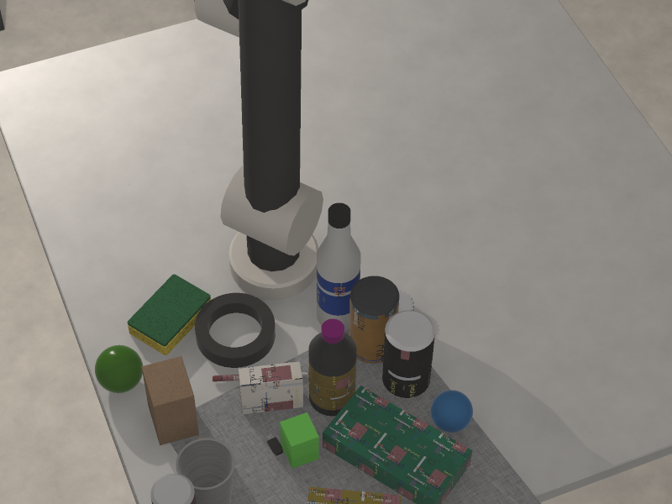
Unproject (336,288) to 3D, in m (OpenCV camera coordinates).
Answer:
(0.001, 0.050, 2.026)

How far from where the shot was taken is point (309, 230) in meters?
2.09

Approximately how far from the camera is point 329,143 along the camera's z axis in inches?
91.74

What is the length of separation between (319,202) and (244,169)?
12.9 centimetres

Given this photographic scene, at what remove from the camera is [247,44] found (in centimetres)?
180.9

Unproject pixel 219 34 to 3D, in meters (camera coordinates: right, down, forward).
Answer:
(-0.194, -0.363, 2.480)

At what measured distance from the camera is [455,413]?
1.96m

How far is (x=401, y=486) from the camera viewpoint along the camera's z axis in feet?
6.32

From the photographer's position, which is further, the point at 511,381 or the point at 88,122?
the point at 88,122

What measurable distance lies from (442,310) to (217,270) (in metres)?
0.33

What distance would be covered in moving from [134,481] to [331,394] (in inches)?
11.12

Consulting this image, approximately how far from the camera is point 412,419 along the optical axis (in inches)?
77.58

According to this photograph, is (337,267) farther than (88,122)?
No

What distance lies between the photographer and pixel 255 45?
1.80m

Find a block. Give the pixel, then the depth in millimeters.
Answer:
[299, 440], 1928 millimeters

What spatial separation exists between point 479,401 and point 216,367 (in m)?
0.37

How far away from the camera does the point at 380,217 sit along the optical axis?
2238 mm

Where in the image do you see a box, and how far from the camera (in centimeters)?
(271, 387), 197.6 centimeters

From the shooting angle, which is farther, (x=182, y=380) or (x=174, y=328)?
(x=174, y=328)
